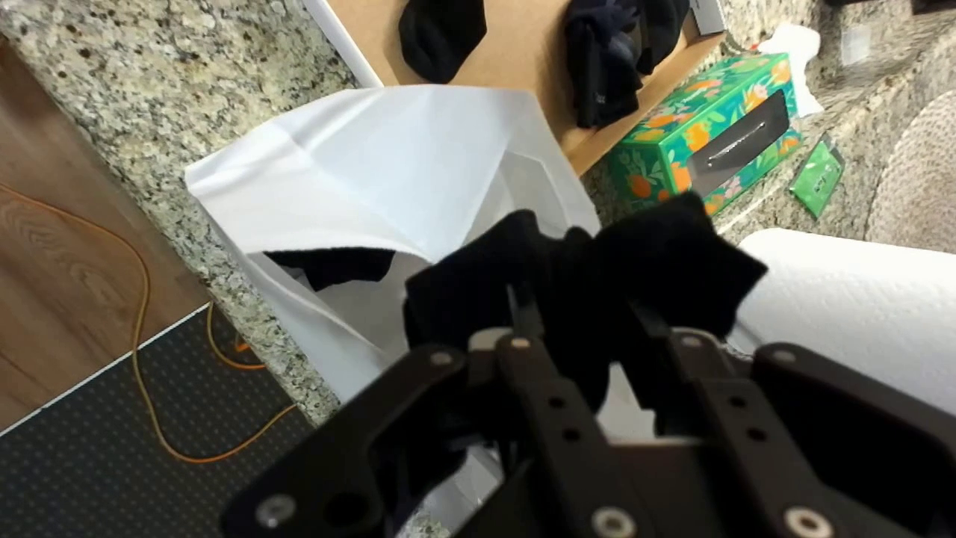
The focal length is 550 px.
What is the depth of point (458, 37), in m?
0.52
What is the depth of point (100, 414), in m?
1.19
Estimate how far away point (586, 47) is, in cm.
56.4
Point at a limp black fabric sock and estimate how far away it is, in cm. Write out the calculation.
Pixel: (443, 28)
Edge pixels: (400, 41), (479, 41)
Size in pixels = 479 − 400 = 79 px
Actual size ≈ 7.7 cm
Distance = focal length × actual size ÷ size in pixels = 550 × 7.7 ÷ 79 = 53.6 cm
